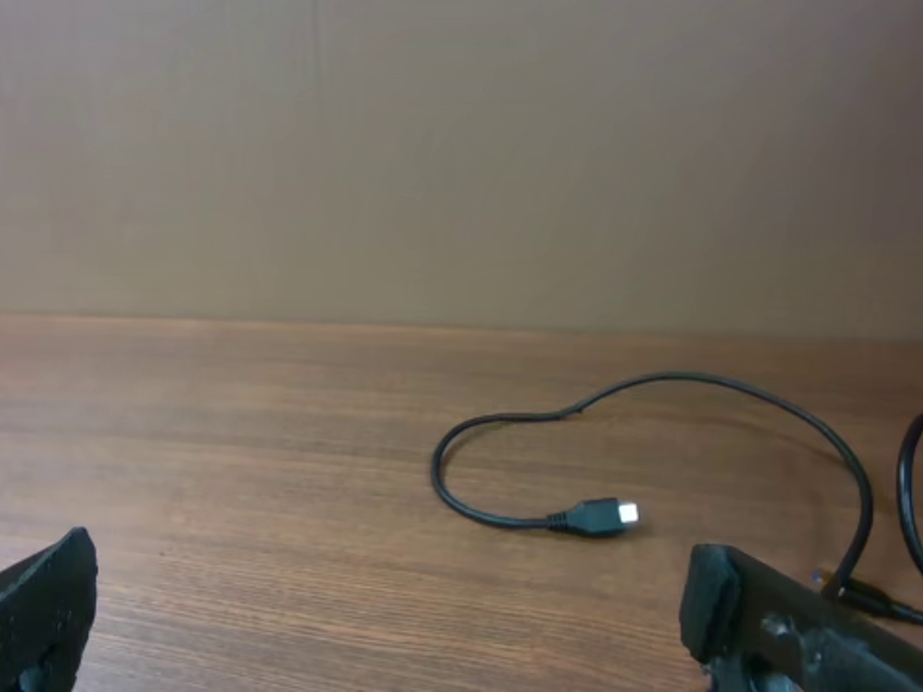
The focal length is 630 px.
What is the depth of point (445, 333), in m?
0.616
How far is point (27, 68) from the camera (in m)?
0.609
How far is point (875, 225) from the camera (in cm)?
52.1
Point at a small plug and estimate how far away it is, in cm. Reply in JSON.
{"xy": [604, 518], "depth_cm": 34.9}
